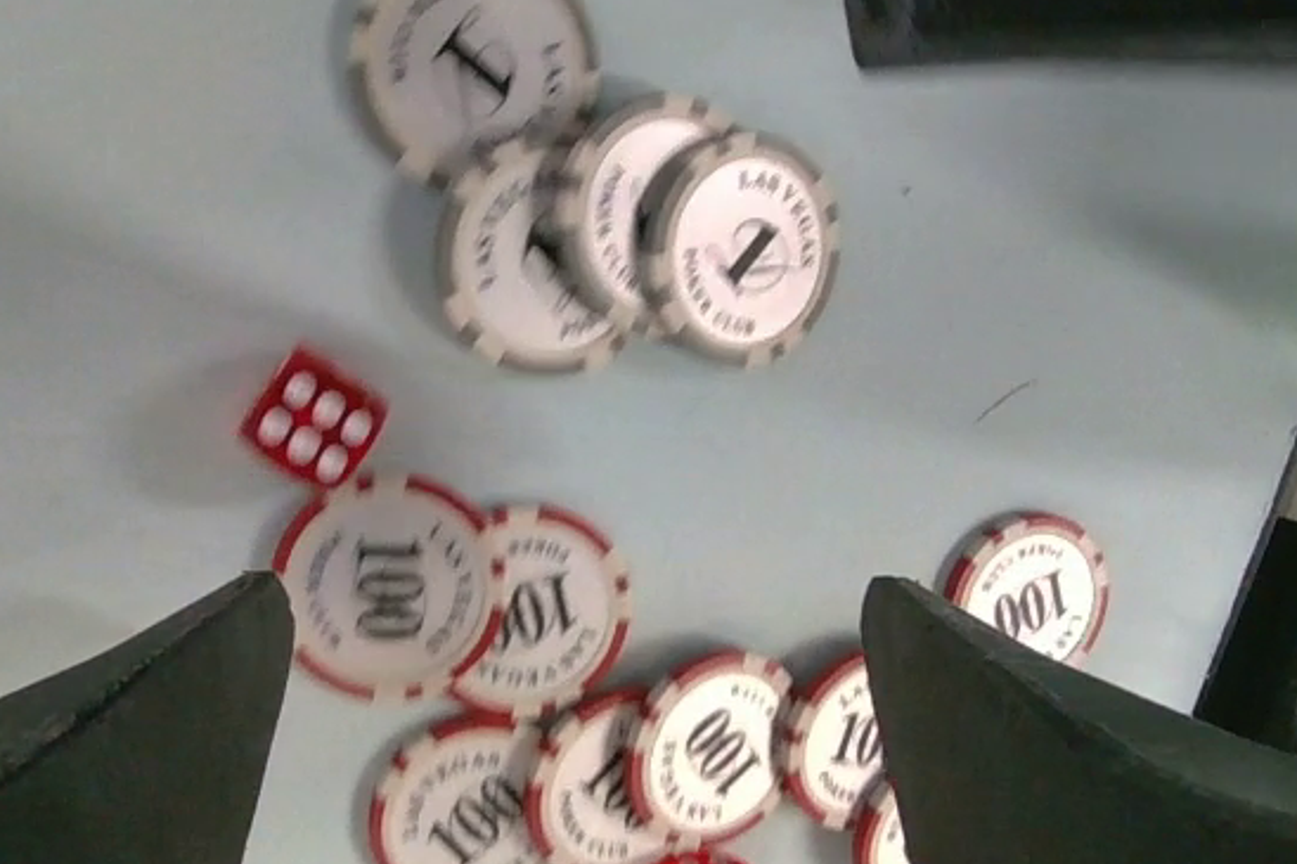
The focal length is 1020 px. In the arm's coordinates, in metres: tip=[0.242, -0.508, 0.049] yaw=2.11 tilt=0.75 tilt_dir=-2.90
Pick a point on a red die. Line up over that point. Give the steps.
Red die: at (313, 424)
Going straight down, the gripper lands at: (519, 546)
Error right in the image: about -0.035 m
Error up in the image: about 0.024 m
Image right, in the arm's axes = (cos(yaw), sin(yaw)) = (cos(2.11), sin(2.11)) = (-0.513, 0.858)
Image up, in the arm's axes = (-sin(yaw), cos(yaw)) = (-0.858, -0.513)
Move = error right * image right + error up * image up = -0.035 * (-0.513, 0.858) + 0.024 * (-0.858, -0.513) = (-0.003, -0.042) m
Goal = tip + move = (0.242, -0.508) + (-0.003, -0.042) = (0.239, -0.550) m
Distance to move = sqrt((-0.003)^2 + (-0.042)^2) = 0.042 m
Lined up to begin with (within 0.02 m)? 0.042 >= 0.02, so no
